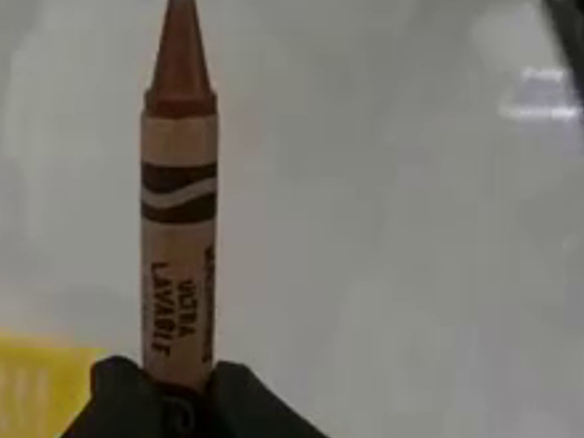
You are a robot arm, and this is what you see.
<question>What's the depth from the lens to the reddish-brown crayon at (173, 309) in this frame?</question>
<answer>Approximately 9.7 cm.</answer>
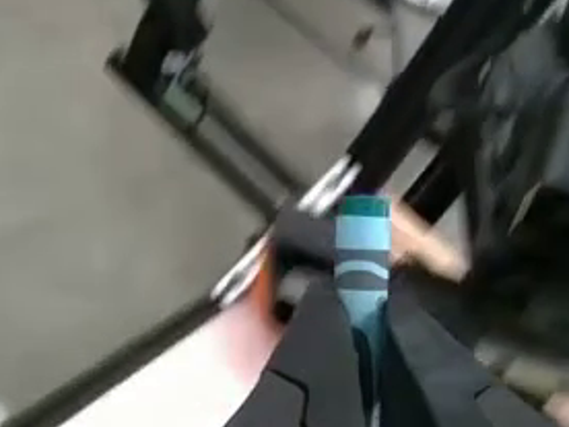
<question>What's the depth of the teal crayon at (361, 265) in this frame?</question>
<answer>Approximately 10.5 cm.</answer>
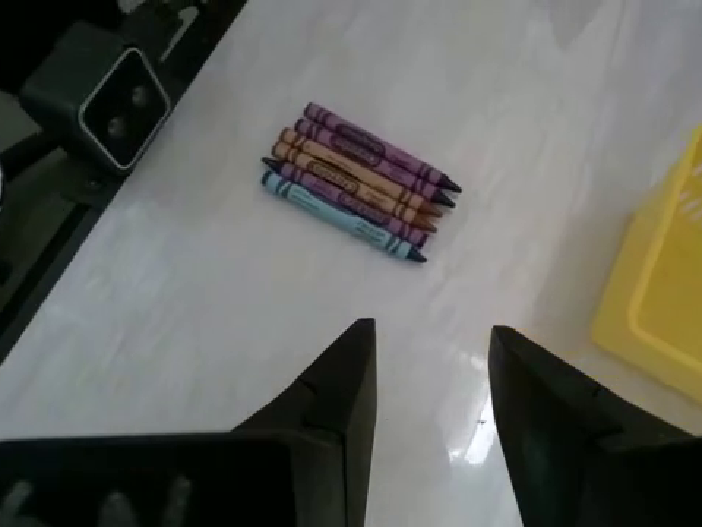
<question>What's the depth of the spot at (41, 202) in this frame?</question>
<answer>Approximately 23.6 cm.</answer>
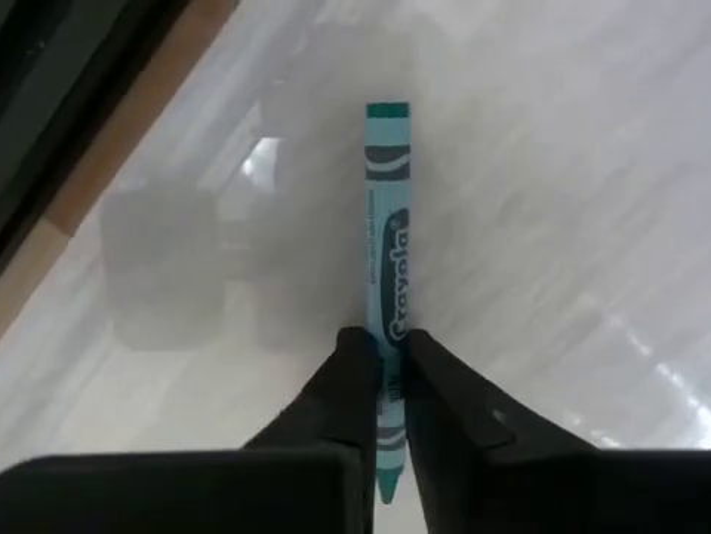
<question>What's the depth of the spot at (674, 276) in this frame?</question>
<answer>Approximately 10.2 cm.</answer>
